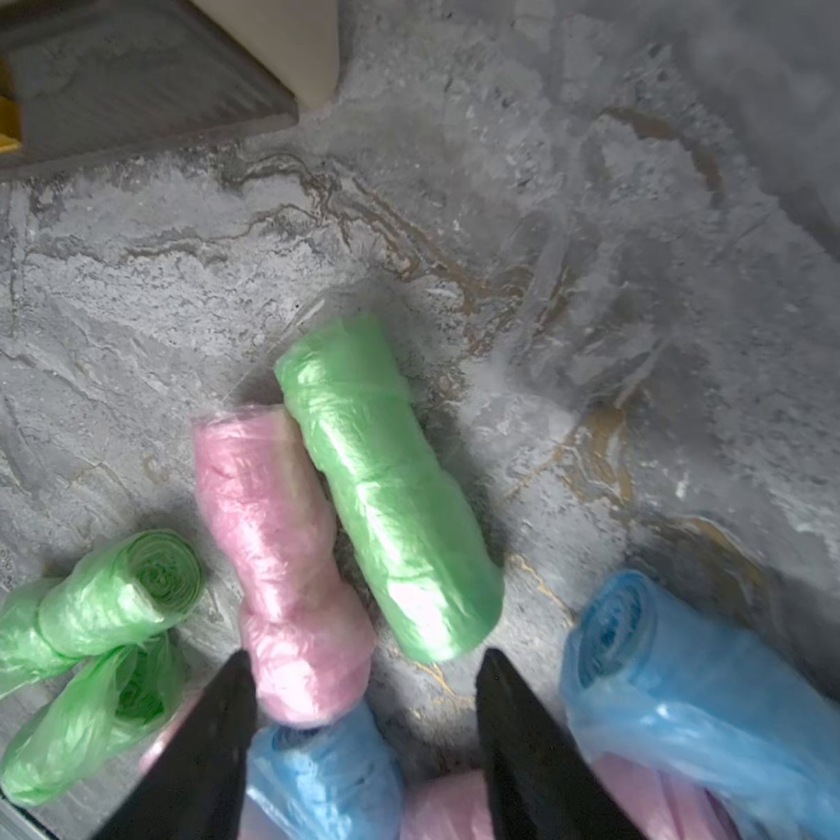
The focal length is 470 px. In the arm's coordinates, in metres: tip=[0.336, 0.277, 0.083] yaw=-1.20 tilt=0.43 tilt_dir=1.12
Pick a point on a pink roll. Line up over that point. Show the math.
Pink roll: at (285, 568)
Where the gripper would land: (418, 574)
Gap right in the picture: about -0.046 m
Gap up in the picture: about -0.007 m
Picture right, in the arm's axes = (cos(yaw), sin(yaw)) = (cos(-1.20), sin(-1.20)) = (0.362, -0.932)
Picture up, in the arm's axes = (-sin(yaw), cos(yaw)) = (0.932, 0.362)
Move = gap right * picture right + gap up * picture up = -0.046 * (0.362, -0.932) + (-0.007) * (0.932, 0.362) = (-0.023, 0.040) m
Target = tip + move = (0.336, 0.277) + (-0.023, 0.040) = (0.313, 0.317) m
Distance to move = sqrt((-0.023)^2 + 0.040^2) = 0.046 m
Already lined up (within 0.02 m)? 0.046 >= 0.02, so no
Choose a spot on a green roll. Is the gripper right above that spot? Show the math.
Green roll: at (389, 486)
Where the gripper would land: (418, 574)
Gap right in the picture: about -0.010 m
Gap up in the picture: about 0.023 m
Picture right, in the arm's axes = (cos(yaw), sin(yaw)) = (cos(-1.20), sin(-1.20)) = (0.362, -0.932)
Picture up, in the arm's axes = (-sin(yaw), cos(yaw)) = (0.932, 0.362)
Move = gap right * picture right + gap up * picture up = -0.010 * (0.362, -0.932) + 0.023 * (0.932, 0.362) = (0.018, 0.018) m
Target = tip + move = (0.336, 0.277) + (0.018, 0.018) = (0.354, 0.295) m
Distance to move = sqrt(0.018^2 + 0.018^2) = 0.025 m
Lined up (within 0.02 m)? 0.025 >= 0.02, so no
